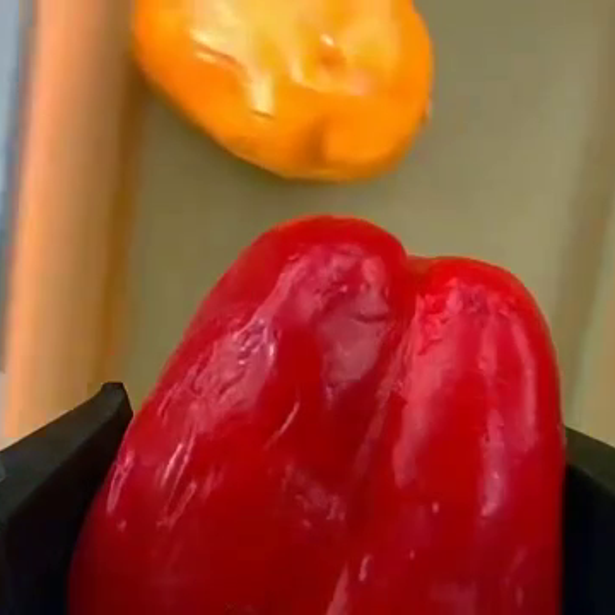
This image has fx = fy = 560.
How much approach distance remains between the fingertips and the orange pepper at [299, 76]? Answer: Close to 5.7 cm.
Work out how far left or right the orange pepper at [299, 76] is from the claw. Answer: 0.4 cm right, more or less.
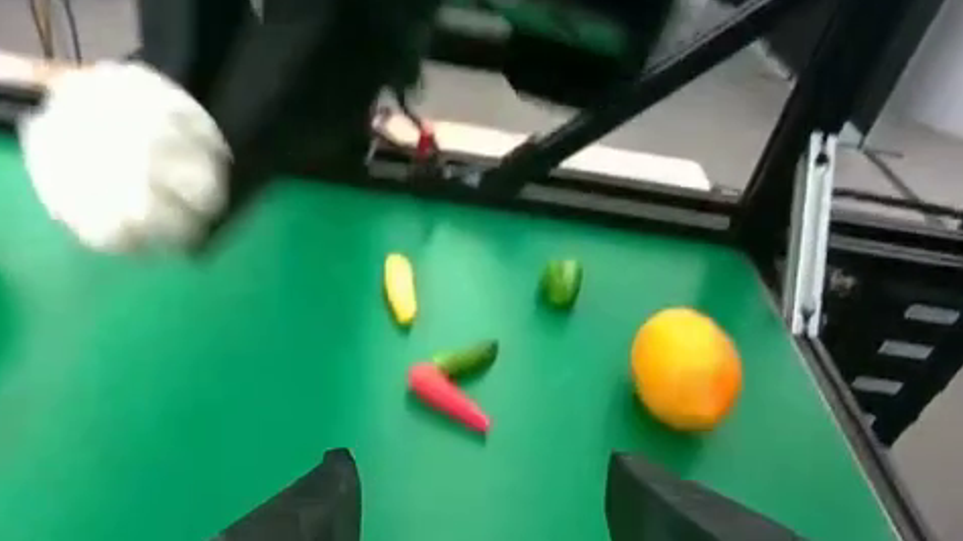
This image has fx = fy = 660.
How much approach distance remains between the fingertips and the orange round fruit? Answer: Close to 23.6 cm.
Work out how far left or right the orange round fruit is from the claw. Answer: 12.8 cm right, more or less.
